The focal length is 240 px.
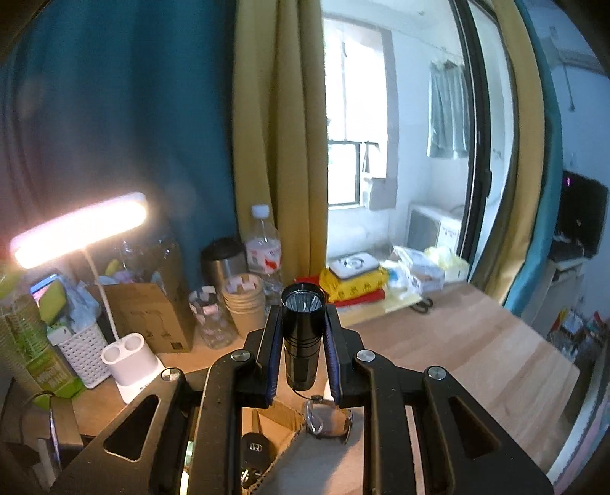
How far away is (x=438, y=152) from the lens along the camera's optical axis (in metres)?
1.48

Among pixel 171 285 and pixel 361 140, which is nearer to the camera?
pixel 171 285

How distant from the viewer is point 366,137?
2.06 m

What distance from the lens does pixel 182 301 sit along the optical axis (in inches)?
15.17

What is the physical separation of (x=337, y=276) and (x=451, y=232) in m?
1.85

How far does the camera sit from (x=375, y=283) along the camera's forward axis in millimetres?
456

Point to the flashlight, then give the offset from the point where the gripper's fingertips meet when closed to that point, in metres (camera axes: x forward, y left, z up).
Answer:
[303, 331], offset (-0.024, 0.000, -0.002)

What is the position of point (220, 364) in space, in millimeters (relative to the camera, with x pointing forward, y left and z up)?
(71, 28, -40)

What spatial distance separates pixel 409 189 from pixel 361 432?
2.40m

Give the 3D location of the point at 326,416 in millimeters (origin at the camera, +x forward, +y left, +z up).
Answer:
(263, -35, -230)

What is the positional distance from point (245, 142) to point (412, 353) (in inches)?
18.23

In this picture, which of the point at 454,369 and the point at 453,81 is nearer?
the point at 454,369

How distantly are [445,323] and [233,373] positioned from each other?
46.9 cm

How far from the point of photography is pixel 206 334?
369 mm

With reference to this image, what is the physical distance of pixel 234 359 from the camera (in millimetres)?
75

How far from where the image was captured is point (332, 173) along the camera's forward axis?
2.21 meters

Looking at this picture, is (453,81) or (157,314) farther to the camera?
(453,81)

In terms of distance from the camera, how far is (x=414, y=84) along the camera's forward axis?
5.566 feet
